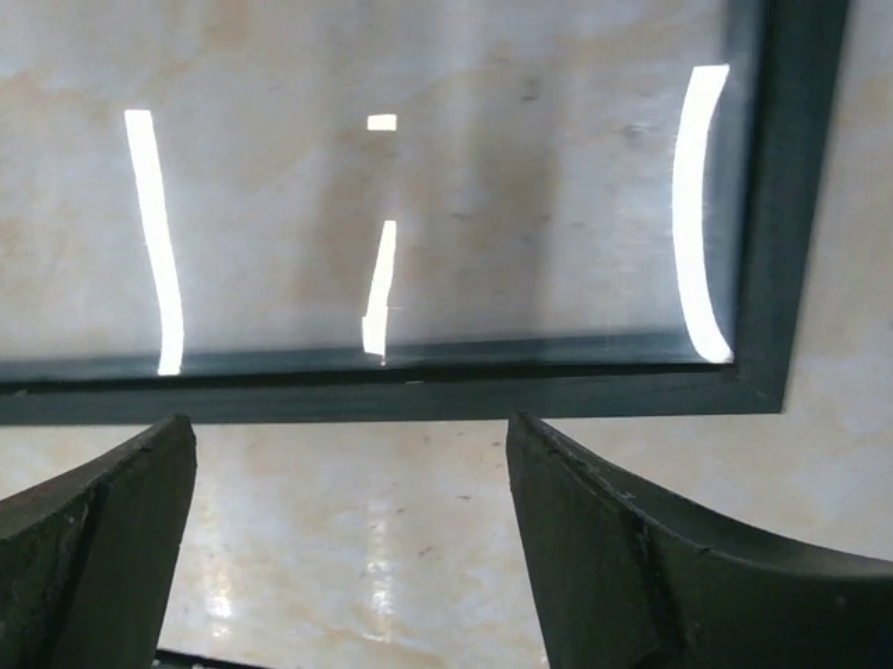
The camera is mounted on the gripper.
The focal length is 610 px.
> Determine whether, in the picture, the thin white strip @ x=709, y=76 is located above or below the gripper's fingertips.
above
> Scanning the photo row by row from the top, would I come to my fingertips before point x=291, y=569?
yes
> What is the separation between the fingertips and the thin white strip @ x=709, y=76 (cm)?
13 centimeters
